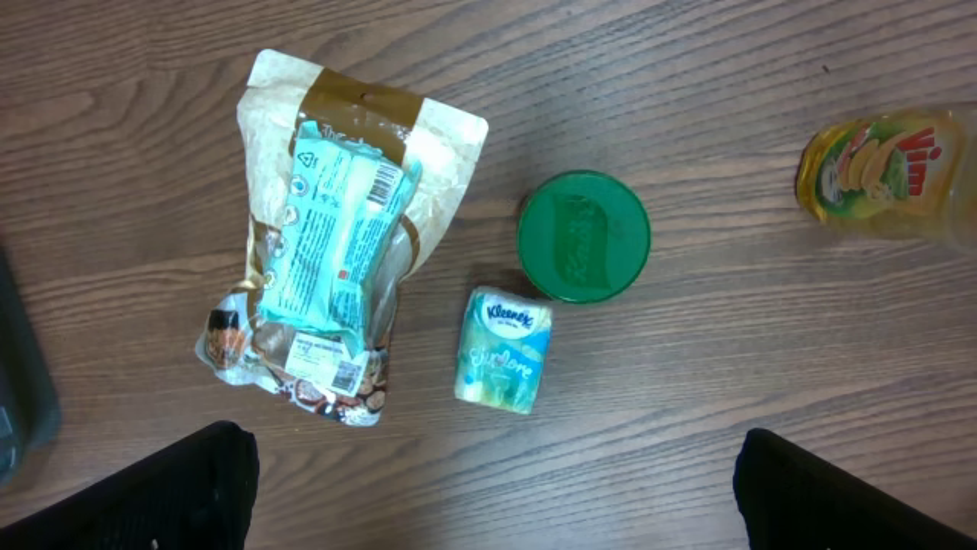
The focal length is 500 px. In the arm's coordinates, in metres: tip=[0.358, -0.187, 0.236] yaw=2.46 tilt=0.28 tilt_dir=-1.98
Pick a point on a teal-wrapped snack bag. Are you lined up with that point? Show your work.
Teal-wrapped snack bag: pixel (507, 327)
Where the gripper would land: (515, 259)
Gap right in the picture: about -0.004 m
Gap up in the picture: about -0.039 m
Picture right, in the arm's axes = (cos(yaw), sin(yaw)) = (cos(2.46), sin(2.46)) = (-0.777, 0.630)
Picture up, in the arm's axes = (-sin(yaw), cos(yaw)) = (-0.630, -0.777)
Move = gap right * picture right + gap up * picture up = -0.004 * (-0.777, 0.630) + (-0.039) * (-0.630, -0.777) = (0.028, 0.028) m
Goal = tip + move = (0.358, -0.187) + (0.028, 0.028) = (0.386, -0.159) m
Distance to move = sqrt(0.028^2 + 0.028^2) = 0.040 m
Lined up (within 0.02 m)? 0.040 >= 0.02, so no
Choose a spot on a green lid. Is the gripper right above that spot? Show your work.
Green lid: pixel (585, 228)
Where the gripper would land: (515, 259)
Gap right in the picture: about 0.035 m
Gap up in the picture: about 0.030 m
Picture right, in the arm's axes = (cos(yaw), sin(yaw)) = (cos(2.46), sin(2.46)) = (-0.777, 0.630)
Picture up, in the arm's axes = (-sin(yaw), cos(yaw)) = (-0.630, -0.777)
Move = gap right * picture right + gap up * picture up = 0.035 * (-0.777, 0.630) + 0.030 * (-0.630, -0.777) = (-0.046, -0.001) m
Goal = tip + move = (0.358, -0.187) + (-0.046, -0.001) = (0.312, -0.188) m
Distance to move = sqrt((-0.046)^2 + (-0.001)^2) = 0.046 m
Lined up (within 0.02 m)? 0.046 >= 0.02, so no
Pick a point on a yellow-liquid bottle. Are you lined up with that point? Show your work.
Yellow-liquid bottle: pixel (887, 174)
Where the gripper would land: (515, 259)
Gap right in the picture: about 0.174 m
Gap up in the picture: about 0.057 m
Picture right, in the arm's axes = (cos(yaw), sin(yaw)) = (cos(2.46), sin(2.46)) = (-0.777, 0.630)
Picture up, in the arm's axes = (-sin(yaw), cos(yaw)) = (-0.630, -0.777)
Move = gap right * picture right + gap up * picture up = 0.174 * (-0.777, 0.630) + 0.057 * (-0.630, -0.777) = (-0.171, 0.065) m
Goal = tip + move = (0.358, -0.187) + (-0.171, 0.065) = (0.187, -0.122) m
Distance to move = sqrt((-0.171)^2 + 0.065^2) = 0.183 m
Lined up (within 0.02 m)? 0.183 >= 0.02, so no
